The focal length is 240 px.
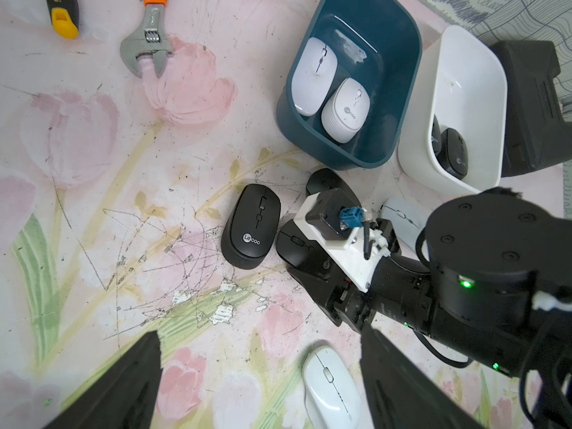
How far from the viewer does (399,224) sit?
0.382 meters

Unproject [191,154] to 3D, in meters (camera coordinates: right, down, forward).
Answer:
(-0.115, -0.067, 0.279)

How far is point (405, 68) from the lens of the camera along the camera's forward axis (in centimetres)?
37.3

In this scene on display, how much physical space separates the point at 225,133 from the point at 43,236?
0.708 feet

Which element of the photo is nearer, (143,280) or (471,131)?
(143,280)

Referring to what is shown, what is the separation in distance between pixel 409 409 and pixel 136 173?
0.285m

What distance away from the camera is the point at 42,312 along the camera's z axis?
209 millimetres

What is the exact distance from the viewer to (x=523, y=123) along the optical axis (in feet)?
1.545

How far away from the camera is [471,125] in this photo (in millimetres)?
478

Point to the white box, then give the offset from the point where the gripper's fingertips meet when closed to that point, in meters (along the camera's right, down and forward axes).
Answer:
(417, 131), offset (0.205, -0.167, 0.287)

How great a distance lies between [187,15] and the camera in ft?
0.947

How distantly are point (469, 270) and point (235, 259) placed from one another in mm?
205

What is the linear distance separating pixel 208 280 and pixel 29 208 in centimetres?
18.8

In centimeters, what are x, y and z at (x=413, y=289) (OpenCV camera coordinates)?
(10.6, 5.9, 21.7)

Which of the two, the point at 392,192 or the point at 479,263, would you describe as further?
the point at 392,192

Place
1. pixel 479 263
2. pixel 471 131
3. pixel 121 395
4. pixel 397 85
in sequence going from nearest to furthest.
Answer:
pixel 121 395 → pixel 479 263 → pixel 397 85 → pixel 471 131

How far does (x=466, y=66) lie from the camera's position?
0.469m

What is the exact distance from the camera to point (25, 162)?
210 mm
